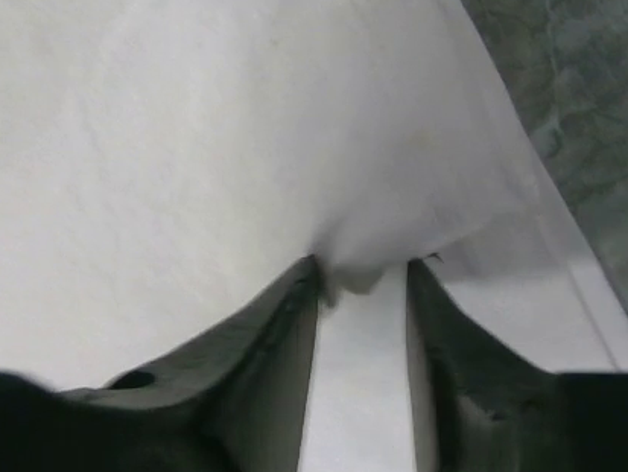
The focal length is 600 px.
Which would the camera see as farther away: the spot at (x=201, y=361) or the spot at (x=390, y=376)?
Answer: the spot at (x=390, y=376)
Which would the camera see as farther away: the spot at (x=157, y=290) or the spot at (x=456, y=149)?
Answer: the spot at (x=157, y=290)
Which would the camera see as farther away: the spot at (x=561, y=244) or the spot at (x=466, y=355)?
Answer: the spot at (x=561, y=244)
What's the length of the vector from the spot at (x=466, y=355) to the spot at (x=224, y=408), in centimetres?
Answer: about 3.7 centimeters
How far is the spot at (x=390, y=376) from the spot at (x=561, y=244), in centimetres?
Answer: about 6.1 centimeters
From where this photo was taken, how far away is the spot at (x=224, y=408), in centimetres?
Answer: about 6.7 centimeters
